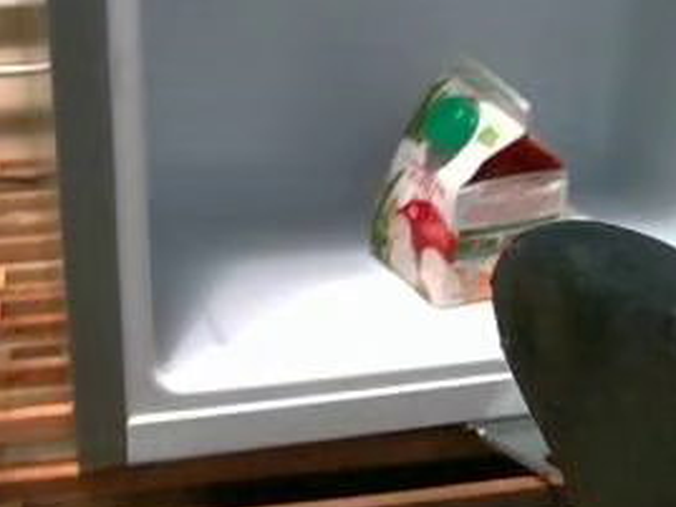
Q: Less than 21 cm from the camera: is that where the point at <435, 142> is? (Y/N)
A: N
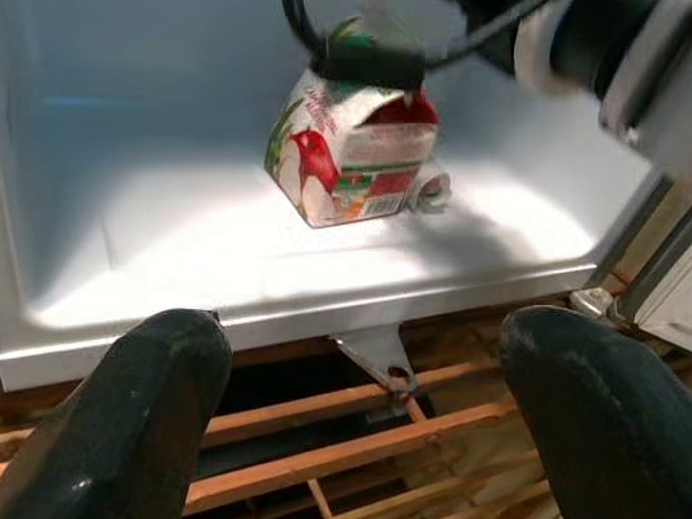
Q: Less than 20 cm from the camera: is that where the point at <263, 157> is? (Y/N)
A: N
